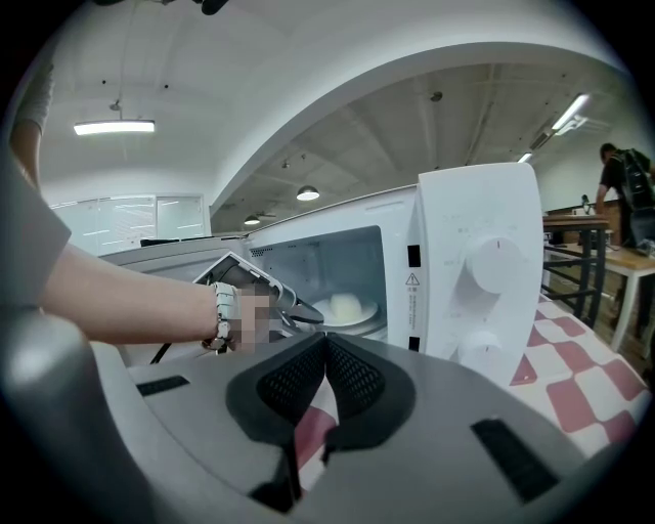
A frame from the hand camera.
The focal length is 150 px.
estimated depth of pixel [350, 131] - 2.49 meters.
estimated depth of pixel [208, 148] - 2.27 meters.
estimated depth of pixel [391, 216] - 0.15 meters.
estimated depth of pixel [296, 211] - 5.52 meters.
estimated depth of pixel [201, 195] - 2.39 meters.
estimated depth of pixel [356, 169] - 3.87 meters.
